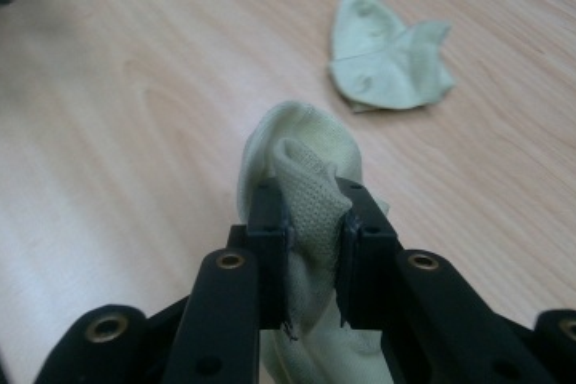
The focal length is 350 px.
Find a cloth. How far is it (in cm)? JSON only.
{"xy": [391, 76], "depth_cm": 23.6}
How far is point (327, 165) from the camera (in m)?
0.101
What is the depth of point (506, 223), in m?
0.209
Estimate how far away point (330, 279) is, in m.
0.089
